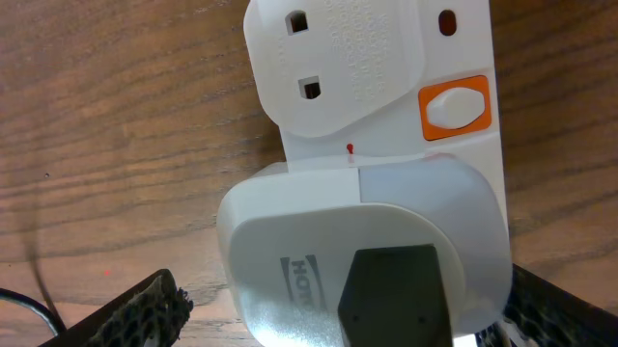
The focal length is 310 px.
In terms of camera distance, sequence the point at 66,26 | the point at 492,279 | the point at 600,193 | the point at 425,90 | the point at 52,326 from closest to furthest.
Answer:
1. the point at 492,279
2. the point at 425,90
3. the point at 600,193
4. the point at 66,26
5. the point at 52,326

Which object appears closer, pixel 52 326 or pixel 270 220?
pixel 270 220

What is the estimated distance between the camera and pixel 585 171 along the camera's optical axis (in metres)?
0.107

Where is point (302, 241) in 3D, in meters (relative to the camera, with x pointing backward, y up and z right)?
(-0.069, -0.015, -0.001)

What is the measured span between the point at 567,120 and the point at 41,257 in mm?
250

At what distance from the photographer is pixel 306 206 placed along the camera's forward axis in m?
0.069

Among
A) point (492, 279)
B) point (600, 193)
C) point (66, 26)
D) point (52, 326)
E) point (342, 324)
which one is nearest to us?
point (342, 324)

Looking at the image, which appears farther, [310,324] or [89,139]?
[89,139]

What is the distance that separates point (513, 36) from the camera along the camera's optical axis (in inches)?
4.01

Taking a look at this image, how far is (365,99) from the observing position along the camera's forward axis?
0.089m

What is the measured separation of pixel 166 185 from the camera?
0.468ft

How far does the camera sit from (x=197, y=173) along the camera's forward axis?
138 mm

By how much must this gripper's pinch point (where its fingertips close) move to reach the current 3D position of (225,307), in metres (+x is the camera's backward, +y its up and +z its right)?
(-0.058, -0.032, -0.039)

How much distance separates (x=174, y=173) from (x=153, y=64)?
0.154 ft

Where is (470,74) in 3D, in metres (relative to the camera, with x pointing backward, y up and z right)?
(-0.087, 0.027, 0.046)

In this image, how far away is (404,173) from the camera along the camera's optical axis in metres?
0.069

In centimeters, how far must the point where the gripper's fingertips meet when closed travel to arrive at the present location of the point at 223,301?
7.5

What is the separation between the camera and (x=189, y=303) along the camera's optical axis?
0.156 metres

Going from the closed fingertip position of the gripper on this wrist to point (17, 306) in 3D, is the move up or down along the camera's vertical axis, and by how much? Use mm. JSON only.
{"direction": "down", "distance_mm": 44}

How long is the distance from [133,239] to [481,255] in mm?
151

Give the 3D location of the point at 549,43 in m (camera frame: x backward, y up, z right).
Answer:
(-0.100, 0.042, 0.079)

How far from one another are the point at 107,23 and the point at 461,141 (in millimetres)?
143

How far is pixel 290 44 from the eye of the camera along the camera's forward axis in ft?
0.288

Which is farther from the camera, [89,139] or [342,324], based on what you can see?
[89,139]

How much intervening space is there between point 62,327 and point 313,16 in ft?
0.702

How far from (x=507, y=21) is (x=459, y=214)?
0.250 feet

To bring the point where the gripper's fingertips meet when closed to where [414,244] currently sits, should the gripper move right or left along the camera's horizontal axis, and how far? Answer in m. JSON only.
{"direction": "right", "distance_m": 0.022}
